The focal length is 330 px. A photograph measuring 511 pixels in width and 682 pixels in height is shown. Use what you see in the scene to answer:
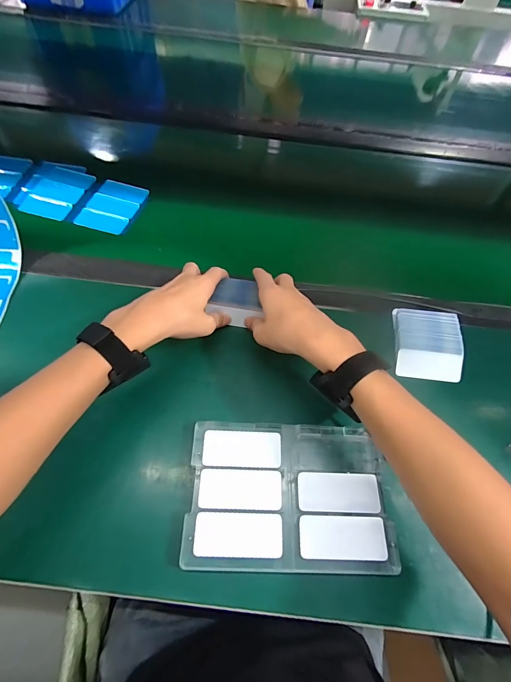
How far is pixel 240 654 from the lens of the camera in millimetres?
340

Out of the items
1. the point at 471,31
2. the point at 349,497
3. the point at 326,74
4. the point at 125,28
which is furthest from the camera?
the point at 326,74

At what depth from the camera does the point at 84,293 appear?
529mm

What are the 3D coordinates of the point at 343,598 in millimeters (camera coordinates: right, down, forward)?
(80, 234, 300)

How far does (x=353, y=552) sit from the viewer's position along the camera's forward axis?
1.013 feet

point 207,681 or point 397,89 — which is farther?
point 397,89

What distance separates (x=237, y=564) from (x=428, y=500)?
17.6 cm

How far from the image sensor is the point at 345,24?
1.250 m

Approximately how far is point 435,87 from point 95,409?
75.41 inches

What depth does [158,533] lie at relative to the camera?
31.3cm

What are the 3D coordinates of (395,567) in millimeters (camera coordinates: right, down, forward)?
(130, 210, 306)

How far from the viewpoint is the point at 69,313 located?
0.510m

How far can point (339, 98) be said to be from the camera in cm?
149.7

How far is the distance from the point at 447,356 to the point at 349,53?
5.040ft

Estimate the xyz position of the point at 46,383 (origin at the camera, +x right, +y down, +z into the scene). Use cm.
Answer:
(-17.0, 3.5, 26.8)

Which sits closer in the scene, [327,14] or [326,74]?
[327,14]

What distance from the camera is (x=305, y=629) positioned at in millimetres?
369

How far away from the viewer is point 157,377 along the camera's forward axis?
1.281 ft

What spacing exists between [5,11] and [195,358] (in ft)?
4.091

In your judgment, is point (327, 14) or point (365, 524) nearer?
point (365, 524)

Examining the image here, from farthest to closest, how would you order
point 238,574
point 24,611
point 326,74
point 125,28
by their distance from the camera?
point 326,74 > point 125,28 > point 24,611 > point 238,574

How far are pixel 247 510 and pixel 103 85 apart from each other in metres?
1.392

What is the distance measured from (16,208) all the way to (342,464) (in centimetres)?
61.1
